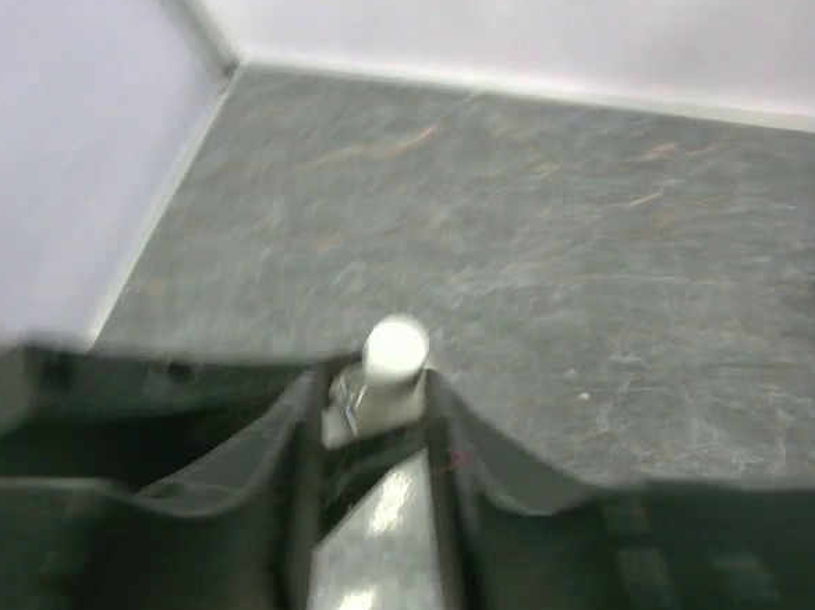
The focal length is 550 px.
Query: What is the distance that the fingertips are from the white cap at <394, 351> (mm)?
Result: 15 mm.
